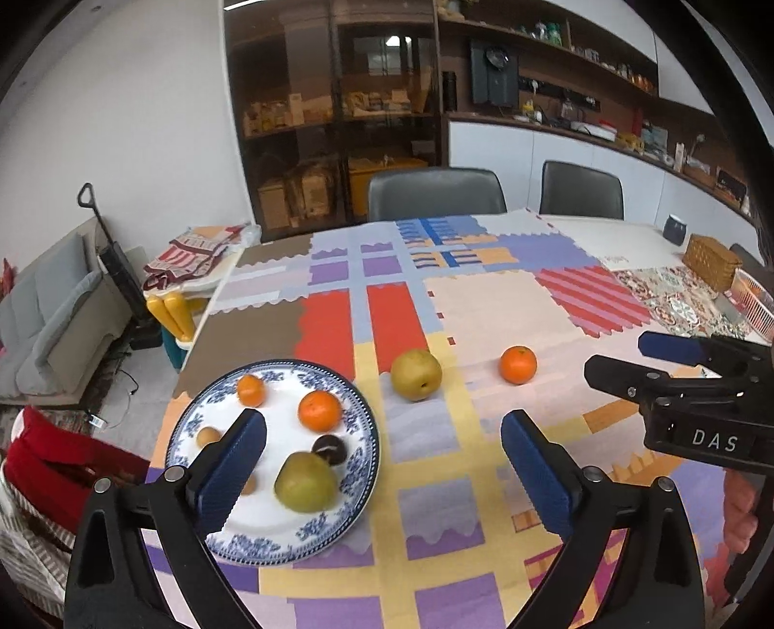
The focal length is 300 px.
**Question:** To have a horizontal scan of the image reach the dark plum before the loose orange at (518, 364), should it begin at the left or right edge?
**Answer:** left

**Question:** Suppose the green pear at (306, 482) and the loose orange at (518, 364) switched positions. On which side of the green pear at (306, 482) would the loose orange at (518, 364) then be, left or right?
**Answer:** left

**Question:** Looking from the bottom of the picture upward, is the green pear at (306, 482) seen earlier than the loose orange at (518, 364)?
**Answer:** yes

